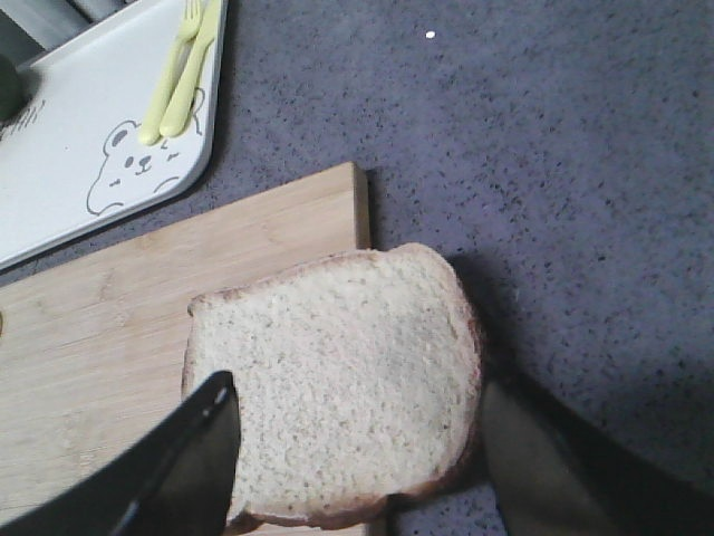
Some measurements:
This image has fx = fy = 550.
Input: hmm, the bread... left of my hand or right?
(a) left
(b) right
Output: (a) left
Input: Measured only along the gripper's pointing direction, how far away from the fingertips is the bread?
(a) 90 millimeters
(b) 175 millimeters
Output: (a) 90 millimeters
